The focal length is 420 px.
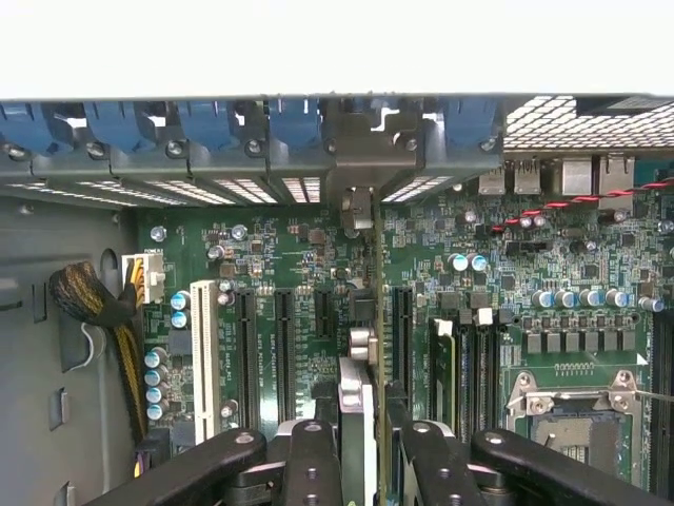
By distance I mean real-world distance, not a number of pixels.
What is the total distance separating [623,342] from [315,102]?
21.6 cm

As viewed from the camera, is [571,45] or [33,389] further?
[33,389]

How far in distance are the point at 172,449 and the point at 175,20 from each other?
21.3 centimetres

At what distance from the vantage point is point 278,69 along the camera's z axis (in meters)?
0.07

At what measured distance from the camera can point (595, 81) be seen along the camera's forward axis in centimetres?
6.8

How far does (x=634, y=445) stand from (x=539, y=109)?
206mm

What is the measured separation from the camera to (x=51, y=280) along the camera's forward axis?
150 millimetres

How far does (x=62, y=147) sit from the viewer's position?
10.1 centimetres

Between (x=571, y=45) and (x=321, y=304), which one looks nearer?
(x=571, y=45)

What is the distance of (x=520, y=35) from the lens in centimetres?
6.7

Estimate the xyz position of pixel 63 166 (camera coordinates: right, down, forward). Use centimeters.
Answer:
(-7.0, -2.4, 10.6)

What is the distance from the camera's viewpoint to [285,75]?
6.6 cm

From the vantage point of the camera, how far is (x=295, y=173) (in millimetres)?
114

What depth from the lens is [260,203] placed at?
205 mm

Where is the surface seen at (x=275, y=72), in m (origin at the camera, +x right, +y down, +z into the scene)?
(-0.010, -0.030, 0.066)

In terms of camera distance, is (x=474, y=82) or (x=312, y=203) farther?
(x=312, y=203)

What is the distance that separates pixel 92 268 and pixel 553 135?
0.605ft

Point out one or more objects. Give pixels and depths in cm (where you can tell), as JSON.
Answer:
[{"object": "green motherboard", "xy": [285, 265], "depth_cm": 21.7}, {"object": "CPU socket", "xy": [574, 405], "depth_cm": 22.3}, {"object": "gpu", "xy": [360, 349]}]
